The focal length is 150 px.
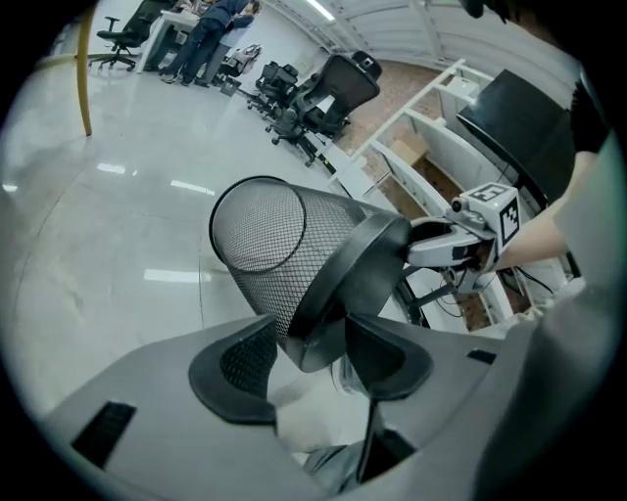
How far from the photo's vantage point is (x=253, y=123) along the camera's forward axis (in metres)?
1.210

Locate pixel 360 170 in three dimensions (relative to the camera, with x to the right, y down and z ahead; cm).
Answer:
(64.0, -101.5, 177.7)

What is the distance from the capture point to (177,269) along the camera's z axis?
23.2 cm

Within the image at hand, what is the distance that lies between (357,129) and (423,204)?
5.356 ft

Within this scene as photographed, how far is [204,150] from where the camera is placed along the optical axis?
48.1 cm

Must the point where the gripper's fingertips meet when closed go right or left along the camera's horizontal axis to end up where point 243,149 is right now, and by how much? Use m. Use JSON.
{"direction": "left", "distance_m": 0.404}

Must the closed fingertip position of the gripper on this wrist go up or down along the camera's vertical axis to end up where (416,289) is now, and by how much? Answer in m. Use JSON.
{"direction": "down", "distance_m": 0.208}

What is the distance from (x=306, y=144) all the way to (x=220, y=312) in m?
1.606

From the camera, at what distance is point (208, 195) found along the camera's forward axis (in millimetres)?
384

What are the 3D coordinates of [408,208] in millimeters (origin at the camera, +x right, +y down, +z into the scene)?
(994, -397, 1342)

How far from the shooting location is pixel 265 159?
81.5cm

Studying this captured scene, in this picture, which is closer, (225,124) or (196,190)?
(196,190)

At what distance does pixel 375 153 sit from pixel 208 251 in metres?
2.108

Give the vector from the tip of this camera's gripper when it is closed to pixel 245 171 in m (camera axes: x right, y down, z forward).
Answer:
(-0.308, -0.397, 0.485)

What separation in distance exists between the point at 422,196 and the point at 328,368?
1.400 metres

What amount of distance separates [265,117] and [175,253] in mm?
2355

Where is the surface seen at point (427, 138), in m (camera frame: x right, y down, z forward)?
(0.987, -0.929, 0.890)

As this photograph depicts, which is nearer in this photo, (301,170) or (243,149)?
(243,149)

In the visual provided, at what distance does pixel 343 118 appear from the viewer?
1078 millimetres

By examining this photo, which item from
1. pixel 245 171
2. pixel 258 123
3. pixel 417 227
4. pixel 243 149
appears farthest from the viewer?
pixel 258 123

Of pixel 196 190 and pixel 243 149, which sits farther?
pixel 243 149

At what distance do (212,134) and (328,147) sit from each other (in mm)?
2129

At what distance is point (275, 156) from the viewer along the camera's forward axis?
98.6 cm

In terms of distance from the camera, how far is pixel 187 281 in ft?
0.775

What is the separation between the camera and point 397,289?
810mm

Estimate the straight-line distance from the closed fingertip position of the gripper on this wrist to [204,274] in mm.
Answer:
281

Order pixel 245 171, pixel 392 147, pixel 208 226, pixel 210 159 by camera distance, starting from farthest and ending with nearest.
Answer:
pixel 392 147
pixel 245 171
pixel 210 159
pixel 208 226
